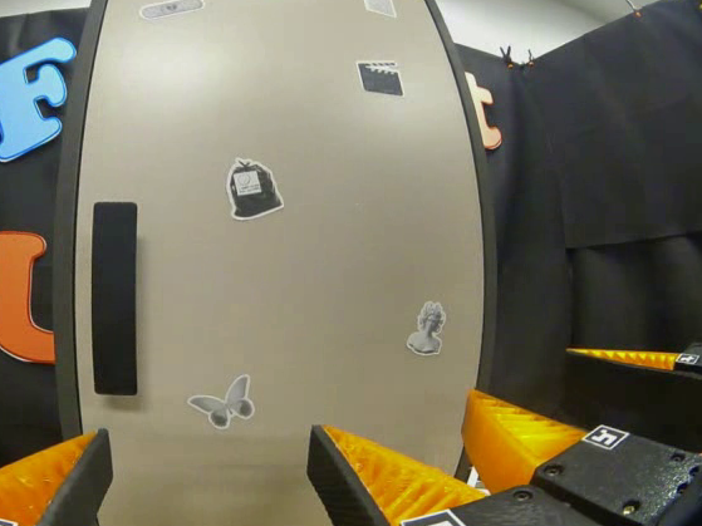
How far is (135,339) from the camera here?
0.726ft

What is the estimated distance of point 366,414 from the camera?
315 mm

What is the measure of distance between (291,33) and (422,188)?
0.20 metres

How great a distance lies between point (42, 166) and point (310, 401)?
791mm

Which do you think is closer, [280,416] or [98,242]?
[98,242]

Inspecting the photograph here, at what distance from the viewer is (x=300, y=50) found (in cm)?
31.5

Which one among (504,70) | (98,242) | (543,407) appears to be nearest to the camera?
(98,242)

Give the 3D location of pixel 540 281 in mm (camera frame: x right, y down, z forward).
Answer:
(556, 59, 1067)

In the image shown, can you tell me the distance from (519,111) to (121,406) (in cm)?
138.1

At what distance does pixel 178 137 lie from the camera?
0.875 ft

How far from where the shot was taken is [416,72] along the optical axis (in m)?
0.36

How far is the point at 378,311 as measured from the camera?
1.061ft

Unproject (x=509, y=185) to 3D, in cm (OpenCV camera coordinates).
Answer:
(49.0, -25.2, 112.8)

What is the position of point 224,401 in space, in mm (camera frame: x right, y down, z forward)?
(-87, 116, 268)

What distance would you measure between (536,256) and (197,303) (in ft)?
3.44

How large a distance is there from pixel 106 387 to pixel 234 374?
93mm

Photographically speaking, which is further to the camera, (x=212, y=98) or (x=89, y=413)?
(x=212, y=98)

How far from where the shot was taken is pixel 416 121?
1.167 feet

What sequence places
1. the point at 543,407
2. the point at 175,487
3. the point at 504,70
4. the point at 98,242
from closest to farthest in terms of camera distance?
the point at 98,242, the point at 175,487, the point at 543,407, the point at 504,70

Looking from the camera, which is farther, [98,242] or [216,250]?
[216,250]

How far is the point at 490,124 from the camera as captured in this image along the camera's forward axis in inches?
44.78

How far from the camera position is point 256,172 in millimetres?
289

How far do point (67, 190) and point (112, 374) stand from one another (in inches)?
6.14
